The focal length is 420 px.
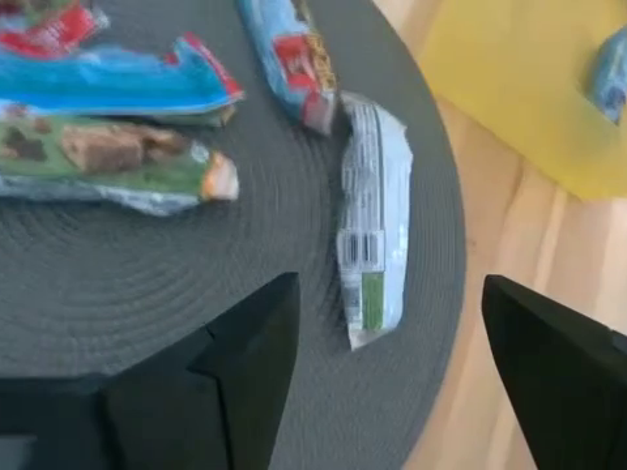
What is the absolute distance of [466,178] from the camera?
0.846 ft

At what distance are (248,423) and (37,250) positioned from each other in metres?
0.14

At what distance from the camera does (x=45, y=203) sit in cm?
17.6

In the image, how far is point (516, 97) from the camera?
0.23 m

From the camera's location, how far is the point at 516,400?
0.09 metres

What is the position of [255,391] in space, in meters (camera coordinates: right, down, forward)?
(-0.010, 0.028, 0.078)

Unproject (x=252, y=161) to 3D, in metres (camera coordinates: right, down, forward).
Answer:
(-0.029, -0.036, 0.210)

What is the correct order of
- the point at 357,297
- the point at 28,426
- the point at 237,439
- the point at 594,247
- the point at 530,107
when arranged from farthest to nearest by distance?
1. the point at 594,247
2. the point at 530,107
3. the point at 357,297
4. the point at 237,439
5. the point at 28,426

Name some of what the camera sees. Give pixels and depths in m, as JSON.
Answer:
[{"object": "silver-grey bar", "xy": [371, 214], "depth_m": 0.196}]

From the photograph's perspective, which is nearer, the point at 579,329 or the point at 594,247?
the point at 579,329

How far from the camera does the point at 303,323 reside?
20.3cm

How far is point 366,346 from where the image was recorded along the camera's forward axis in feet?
0.70

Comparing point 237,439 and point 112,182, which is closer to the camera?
point 237,439

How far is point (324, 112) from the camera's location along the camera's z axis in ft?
0.66

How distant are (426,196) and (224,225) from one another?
117 mm

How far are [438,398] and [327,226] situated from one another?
4.34 inches

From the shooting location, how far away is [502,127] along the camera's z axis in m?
0.26

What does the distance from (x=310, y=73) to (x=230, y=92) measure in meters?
0.04
